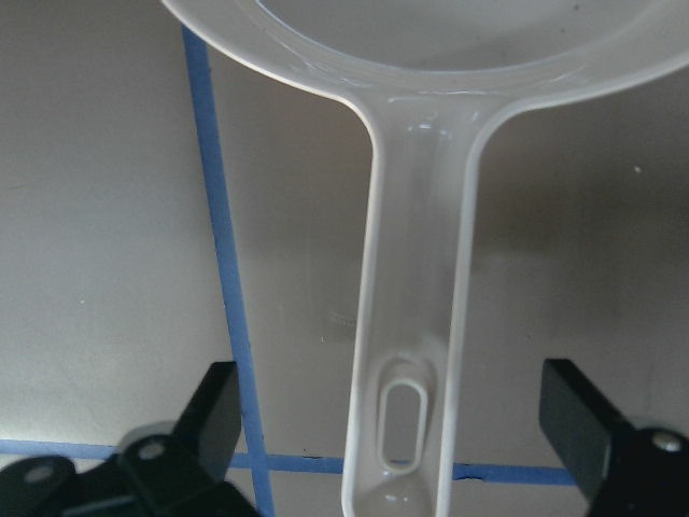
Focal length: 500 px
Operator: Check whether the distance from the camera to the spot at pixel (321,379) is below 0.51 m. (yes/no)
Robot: Yes
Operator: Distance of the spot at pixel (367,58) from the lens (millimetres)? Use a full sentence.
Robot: The spot at pixel (367,58) appears at a camera distance of 201 mm.
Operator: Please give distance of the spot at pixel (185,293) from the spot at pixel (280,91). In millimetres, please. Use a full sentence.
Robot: The distance separating the spot at pixel (185,293) and the spot at pixel (280,91) is roughly 106 mm.
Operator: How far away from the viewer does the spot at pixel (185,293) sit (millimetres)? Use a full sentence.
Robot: The distance between the lens and the spot at pixel (185,293) is 243 mm.
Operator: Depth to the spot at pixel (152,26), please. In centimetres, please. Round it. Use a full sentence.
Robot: From the lens, the spot at pixel (152,26) is about 21 cm away.
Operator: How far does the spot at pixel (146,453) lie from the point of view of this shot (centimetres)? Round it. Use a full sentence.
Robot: The spot at pixel (146,453) lies at roughly 10 cm from the camera.
